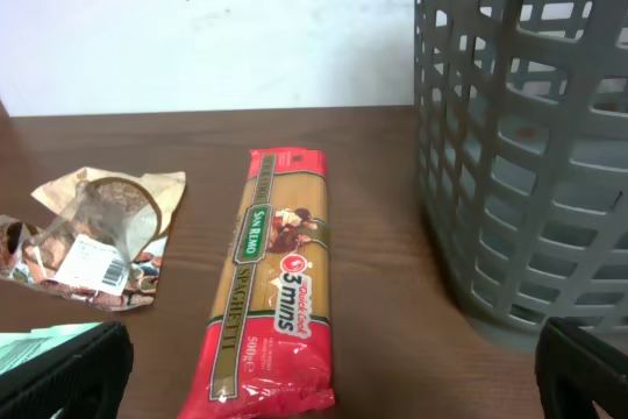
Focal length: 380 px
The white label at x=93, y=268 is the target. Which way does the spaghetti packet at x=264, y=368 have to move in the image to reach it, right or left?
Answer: left
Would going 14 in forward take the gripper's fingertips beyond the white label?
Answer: Yes.
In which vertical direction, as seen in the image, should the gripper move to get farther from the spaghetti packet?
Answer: up
